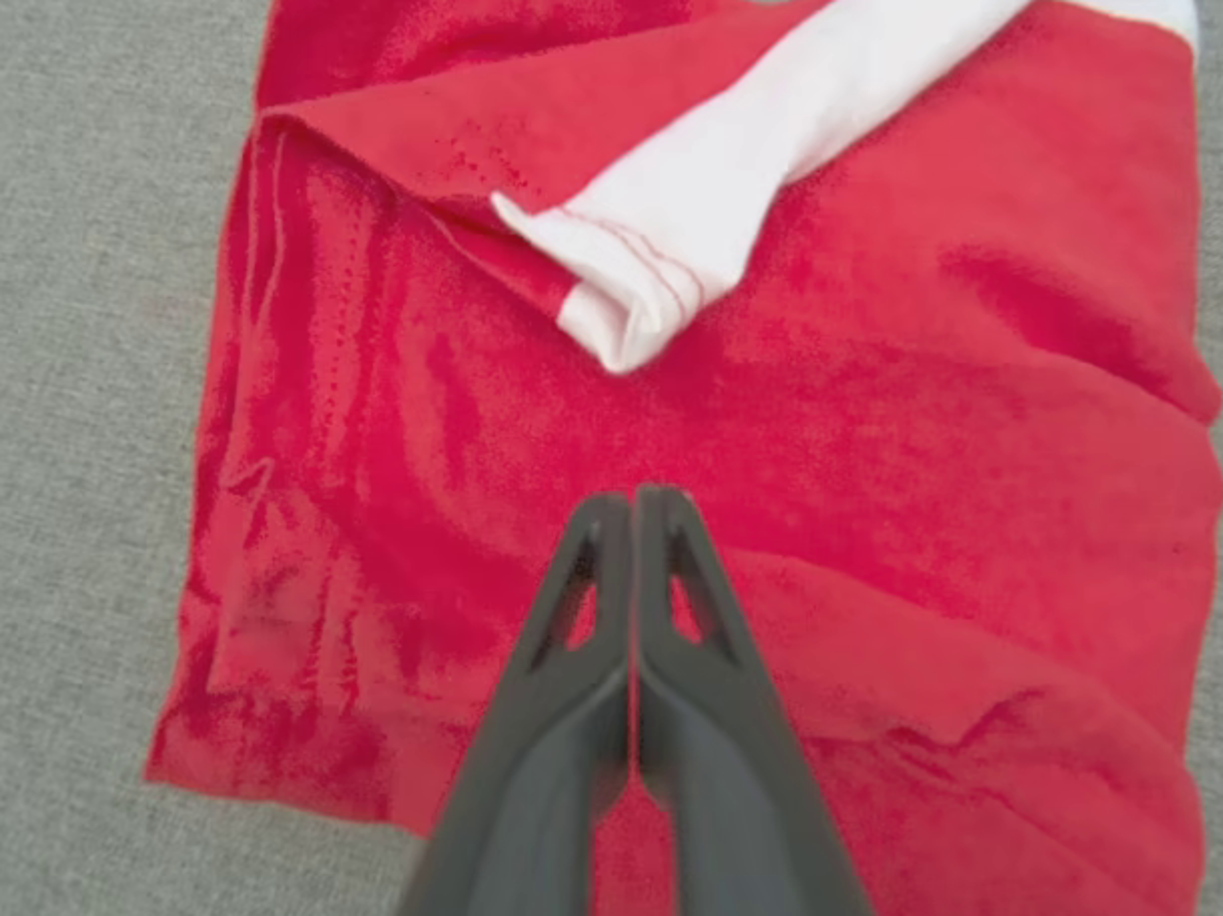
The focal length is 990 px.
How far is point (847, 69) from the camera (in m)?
0.144
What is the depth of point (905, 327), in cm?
13.8
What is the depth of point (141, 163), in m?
0.231
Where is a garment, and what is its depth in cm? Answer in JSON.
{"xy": [706, 239], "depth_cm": 13.4}
